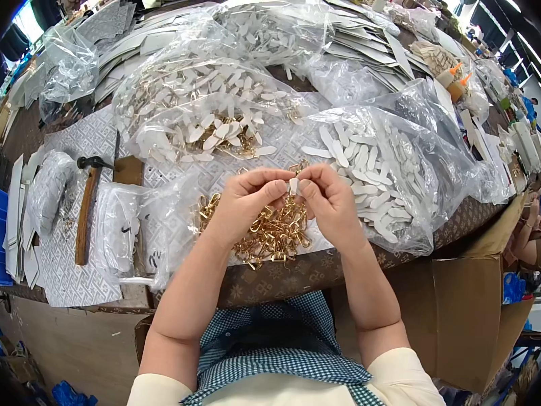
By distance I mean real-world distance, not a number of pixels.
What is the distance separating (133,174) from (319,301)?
0.517 m

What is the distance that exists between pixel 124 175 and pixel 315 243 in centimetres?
40.0

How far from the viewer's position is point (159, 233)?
0.333 meters

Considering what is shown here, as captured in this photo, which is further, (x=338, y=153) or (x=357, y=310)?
(x=338, y=153)

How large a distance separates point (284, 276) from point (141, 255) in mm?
260

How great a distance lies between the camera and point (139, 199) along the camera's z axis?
29.0cm

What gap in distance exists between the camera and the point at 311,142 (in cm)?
40.6

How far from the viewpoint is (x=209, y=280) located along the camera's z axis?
0.879ft

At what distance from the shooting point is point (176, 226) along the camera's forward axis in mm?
341

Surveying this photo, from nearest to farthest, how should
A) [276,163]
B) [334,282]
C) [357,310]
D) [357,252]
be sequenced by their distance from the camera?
[357,252], [357,310], [334,282], [276,163]

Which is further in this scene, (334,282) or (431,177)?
(431,177)

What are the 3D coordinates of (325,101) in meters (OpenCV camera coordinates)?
(0.132, -0.244, 0.443)

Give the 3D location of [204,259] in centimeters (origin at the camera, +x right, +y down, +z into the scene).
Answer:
(-8.8, 7.5, 26.1)

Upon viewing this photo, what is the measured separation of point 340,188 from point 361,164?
172 mm

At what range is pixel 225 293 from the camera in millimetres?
320

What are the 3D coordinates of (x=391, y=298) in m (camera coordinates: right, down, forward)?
(0.192, 0.151, 0.263)

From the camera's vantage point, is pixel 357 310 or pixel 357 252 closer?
pixel 357 252

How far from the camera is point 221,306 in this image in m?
0.316

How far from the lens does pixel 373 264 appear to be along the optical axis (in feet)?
0.862

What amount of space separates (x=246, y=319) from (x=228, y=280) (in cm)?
18.1

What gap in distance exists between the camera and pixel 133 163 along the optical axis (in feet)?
1.179

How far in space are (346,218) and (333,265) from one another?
5.14 inches

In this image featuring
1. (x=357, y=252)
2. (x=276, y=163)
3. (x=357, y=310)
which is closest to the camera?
(x=357, y=252)
